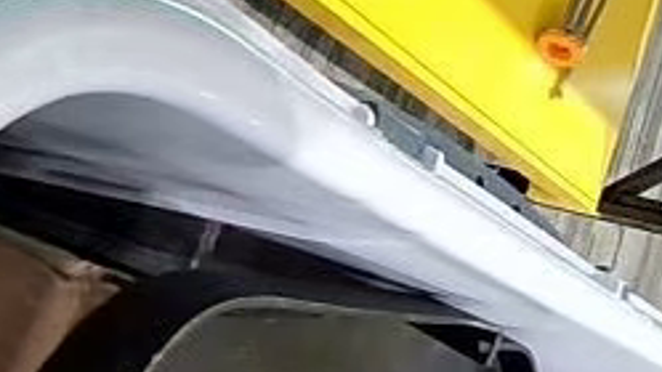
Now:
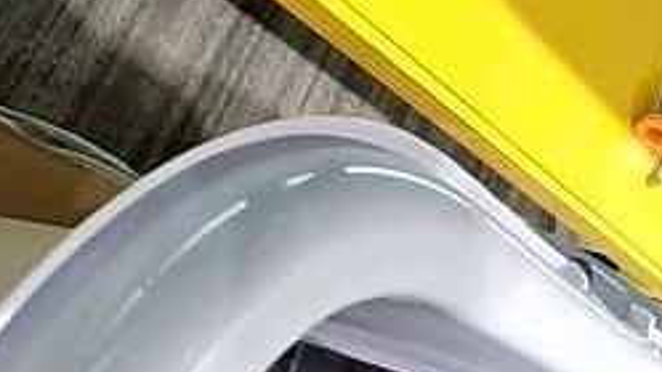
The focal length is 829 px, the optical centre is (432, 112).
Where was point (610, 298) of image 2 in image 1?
[398, 136]
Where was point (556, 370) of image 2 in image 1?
[335, 190]
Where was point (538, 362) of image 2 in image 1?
[315, 181]
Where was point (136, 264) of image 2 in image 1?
out of view
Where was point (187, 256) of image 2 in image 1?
out of view
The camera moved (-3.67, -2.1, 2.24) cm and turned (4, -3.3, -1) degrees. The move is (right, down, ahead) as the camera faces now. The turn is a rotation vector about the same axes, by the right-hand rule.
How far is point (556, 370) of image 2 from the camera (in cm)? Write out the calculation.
In image 1: (335, 190)
Lens distortion: small
Corrected for the turn = (335, 190) rotated by (-4, 3.3, 1) degrees = (381, 247)
Shift in x = 381 - 556 = -175 px
Pixels from centre = 381 - 432 = -51 px
Depth = (focal length * move right - pixels from centre * move ahead) / shift = (829 * (-3.67) - (-51) * 2.24) / (-175) = (-3042.43 - (-114.24)) / (-175) = -2928.19 / (-175) = 16.7 cm
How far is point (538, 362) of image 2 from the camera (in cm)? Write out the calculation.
In image 1: (315, 181)
Lens distortion: small
Corrected for the turn = (315, 181) rotated by (-4, 3.3, 1) degrees = (361, 237)
Shift in x = 361 - 538 = -177 px
Pixels from centre = 361 - 432 = -71 px
Depth = (focal length * move right - pixels from centre * move ahead) / shift = (829 * (-3.67) - (-71) * 2.24) / (-177) = (-3042.43 - (-159.04)) / (-177) = -2883.39 / (-177) = 16.3 cm
